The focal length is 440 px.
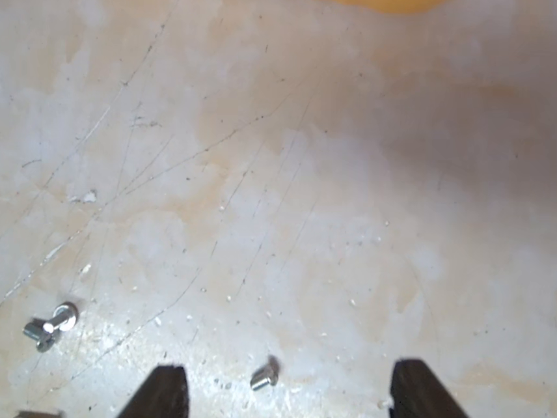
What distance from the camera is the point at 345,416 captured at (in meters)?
0.228

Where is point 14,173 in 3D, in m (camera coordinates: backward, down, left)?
(-0.229, -0.018, 0.137)

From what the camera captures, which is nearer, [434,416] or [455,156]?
[434,416]

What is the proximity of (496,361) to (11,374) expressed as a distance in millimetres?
243

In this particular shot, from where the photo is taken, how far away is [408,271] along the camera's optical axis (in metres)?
0.221

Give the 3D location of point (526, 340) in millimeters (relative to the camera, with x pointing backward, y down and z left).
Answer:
(-220, 58, -120)

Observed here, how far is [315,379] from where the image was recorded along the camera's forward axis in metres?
0.228

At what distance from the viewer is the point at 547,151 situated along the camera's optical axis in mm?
211

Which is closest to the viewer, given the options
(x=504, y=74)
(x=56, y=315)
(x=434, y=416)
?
(x=434, y=416)

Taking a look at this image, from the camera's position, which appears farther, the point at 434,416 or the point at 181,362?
the point at 181,362

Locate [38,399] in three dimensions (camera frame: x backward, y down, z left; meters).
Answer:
(-0.237, 0.088, 0.122)

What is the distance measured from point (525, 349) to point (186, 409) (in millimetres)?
180

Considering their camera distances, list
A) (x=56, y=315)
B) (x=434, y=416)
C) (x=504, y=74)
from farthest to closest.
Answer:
(x=56, y=315)
(x=504, y=74)
(x=434, y=416)

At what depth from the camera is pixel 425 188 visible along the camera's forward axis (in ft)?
0.710

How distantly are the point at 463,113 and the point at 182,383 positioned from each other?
17.7 cm

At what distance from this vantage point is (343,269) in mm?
222

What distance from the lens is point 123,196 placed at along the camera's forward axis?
22.6 cm

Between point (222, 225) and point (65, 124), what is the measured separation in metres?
0.096

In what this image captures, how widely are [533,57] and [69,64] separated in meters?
0.235

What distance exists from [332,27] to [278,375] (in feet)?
0.539

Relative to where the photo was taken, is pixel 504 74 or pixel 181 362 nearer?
pixel 504 74

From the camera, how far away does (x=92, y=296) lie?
0.231 meters

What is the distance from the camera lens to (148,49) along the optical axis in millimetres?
219
